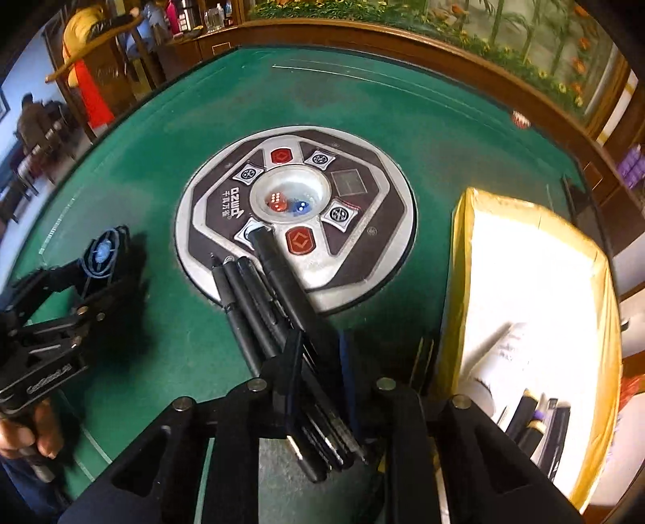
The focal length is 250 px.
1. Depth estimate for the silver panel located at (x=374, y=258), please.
Estimated at 0.16 meters.
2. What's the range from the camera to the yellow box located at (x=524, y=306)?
Estimated at 0.14 meters.
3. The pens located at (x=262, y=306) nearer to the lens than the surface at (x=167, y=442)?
no
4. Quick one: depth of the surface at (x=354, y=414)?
Around 0.07 meters.
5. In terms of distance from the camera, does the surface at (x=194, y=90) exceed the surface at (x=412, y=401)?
yes
